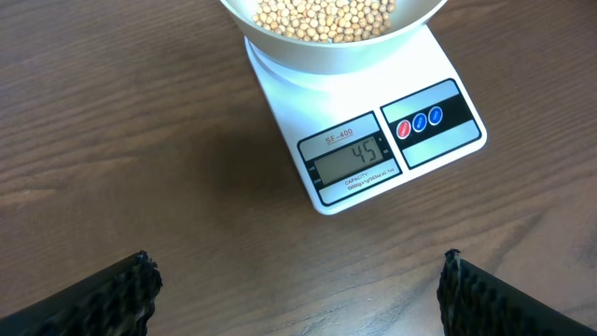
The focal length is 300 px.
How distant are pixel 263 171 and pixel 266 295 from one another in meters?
0.097

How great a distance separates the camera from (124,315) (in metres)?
0.082

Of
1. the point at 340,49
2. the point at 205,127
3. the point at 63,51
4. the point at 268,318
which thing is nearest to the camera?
the point at 340,49

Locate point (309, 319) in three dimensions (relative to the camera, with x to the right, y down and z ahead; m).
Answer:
(0.007, 0.112, 0.225)

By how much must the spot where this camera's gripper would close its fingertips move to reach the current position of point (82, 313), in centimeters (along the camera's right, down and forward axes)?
(-4.8, -0.1, -2.8)

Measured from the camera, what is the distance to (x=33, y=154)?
10.34 inches

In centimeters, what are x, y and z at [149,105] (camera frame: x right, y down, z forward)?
(-13.6, -5.7, 27.1)

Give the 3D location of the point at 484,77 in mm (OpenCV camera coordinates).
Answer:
(165, -81, 269)

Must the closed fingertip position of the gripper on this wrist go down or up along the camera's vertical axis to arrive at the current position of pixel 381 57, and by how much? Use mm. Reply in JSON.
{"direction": "up", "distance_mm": 105}

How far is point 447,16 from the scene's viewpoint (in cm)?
28.7

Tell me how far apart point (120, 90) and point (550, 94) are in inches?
15.17

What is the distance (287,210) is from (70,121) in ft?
0.695

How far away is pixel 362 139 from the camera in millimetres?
238

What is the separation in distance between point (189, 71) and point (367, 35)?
16.0cm

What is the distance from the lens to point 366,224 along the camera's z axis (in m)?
0.241

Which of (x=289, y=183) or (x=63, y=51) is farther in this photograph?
(x=63, y=51)

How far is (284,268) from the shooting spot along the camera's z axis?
0.234 metres

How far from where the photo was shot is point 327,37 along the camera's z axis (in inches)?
9.39

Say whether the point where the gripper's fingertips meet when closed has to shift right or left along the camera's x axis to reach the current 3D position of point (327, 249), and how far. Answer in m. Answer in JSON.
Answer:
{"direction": "right", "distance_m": 0.022}

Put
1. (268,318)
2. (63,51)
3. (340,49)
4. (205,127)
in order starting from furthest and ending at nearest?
(63,51), (205,127), (268,318), (340,49)

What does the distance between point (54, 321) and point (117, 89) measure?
0.880ft

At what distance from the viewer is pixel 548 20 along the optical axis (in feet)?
0.927

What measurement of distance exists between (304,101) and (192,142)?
0.103m

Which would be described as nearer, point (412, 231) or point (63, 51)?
point (412, 231)

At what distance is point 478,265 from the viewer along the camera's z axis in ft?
0.757

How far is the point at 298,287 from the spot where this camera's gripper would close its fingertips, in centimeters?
14.7
